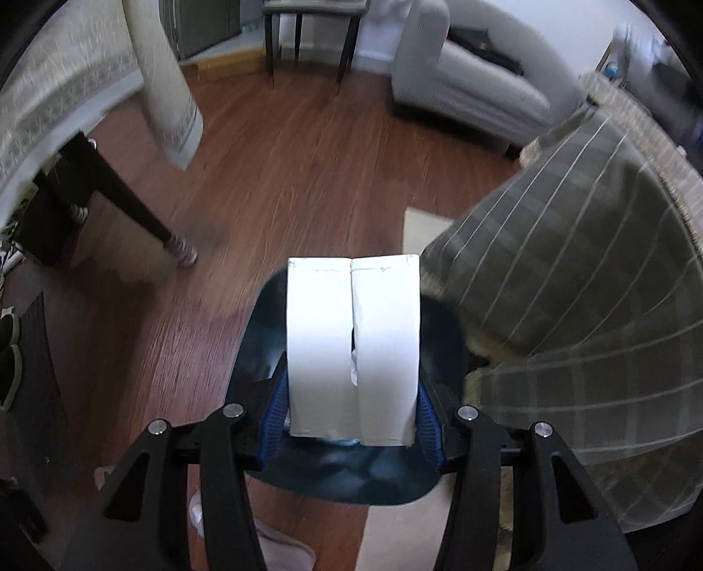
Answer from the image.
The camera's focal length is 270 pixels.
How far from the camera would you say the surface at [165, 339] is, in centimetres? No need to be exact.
47 centimetres
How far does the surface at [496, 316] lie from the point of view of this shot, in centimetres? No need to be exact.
23 centimetres
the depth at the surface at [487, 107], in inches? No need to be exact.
28 inches
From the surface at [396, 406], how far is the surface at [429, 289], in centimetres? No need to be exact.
27 centimetres
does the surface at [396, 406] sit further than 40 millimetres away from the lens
yes
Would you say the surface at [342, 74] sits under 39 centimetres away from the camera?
no
